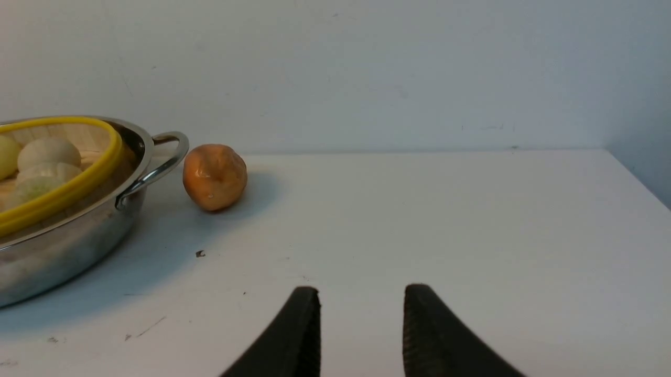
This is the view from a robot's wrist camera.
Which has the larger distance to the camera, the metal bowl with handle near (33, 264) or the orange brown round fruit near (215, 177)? the orange brown round fruit
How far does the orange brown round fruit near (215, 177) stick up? 60 mm
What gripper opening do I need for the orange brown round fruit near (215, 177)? 63 mm
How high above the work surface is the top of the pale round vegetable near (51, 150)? 89 mm
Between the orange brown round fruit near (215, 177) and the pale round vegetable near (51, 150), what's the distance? 150 mm
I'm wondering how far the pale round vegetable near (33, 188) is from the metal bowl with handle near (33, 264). 78 mm
